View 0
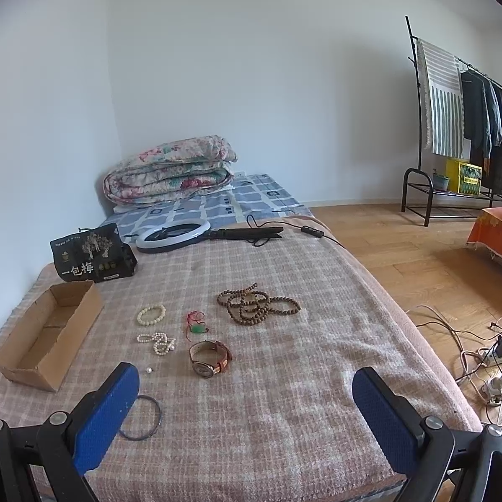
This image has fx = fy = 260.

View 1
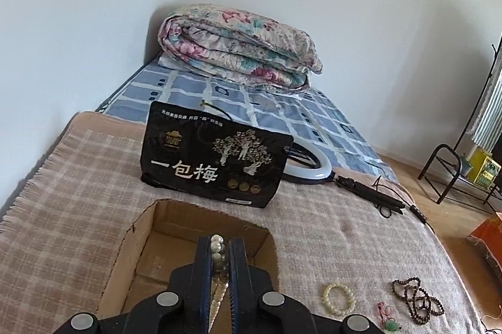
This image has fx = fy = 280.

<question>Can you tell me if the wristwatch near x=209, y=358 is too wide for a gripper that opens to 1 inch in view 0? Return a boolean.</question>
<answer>True</answer>
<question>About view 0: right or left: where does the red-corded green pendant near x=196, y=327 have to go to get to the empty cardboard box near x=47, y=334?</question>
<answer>left</answer>
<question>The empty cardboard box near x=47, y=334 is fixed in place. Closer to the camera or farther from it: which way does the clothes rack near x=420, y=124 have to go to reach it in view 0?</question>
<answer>closer</answer>
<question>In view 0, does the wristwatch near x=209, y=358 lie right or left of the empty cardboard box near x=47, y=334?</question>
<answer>right</answer>
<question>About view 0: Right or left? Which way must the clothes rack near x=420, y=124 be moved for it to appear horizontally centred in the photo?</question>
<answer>left</answer>
